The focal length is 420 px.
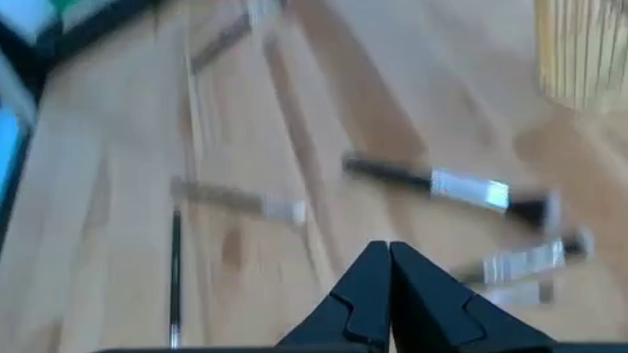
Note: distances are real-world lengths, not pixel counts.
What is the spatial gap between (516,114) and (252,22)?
0.31m

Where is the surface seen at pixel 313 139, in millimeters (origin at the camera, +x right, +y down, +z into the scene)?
(0, -29, 325)

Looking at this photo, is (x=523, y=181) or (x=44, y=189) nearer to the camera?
(x=523, y=181)

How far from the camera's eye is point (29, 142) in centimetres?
53.9

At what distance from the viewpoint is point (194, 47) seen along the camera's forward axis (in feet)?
1.61

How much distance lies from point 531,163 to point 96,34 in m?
0.60

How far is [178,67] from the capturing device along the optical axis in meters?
0.48

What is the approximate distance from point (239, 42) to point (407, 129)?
24.4cm

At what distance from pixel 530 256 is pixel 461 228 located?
0.04 meters

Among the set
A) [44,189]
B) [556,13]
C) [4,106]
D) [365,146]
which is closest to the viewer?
[556,13]

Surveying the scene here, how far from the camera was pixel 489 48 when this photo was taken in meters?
0.29

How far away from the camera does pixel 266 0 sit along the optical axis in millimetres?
477

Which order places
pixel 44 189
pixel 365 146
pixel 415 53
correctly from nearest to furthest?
pixel 365 146, pixel 415 53, pixel 44 189

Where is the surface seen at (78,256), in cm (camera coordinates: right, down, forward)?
(-20.0, 6.9, 37.6)

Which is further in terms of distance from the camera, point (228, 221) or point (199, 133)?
point (199, 133)

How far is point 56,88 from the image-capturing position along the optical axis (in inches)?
23.45

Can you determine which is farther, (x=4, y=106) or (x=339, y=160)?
(x=4, y=106)

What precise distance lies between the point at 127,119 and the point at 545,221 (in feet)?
1.38

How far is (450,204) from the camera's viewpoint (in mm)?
243

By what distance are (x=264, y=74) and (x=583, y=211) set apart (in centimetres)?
29.3

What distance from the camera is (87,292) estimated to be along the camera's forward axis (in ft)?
1.13

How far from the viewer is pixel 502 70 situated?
278mm

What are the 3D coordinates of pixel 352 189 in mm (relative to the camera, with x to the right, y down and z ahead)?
(26, 9, 282)
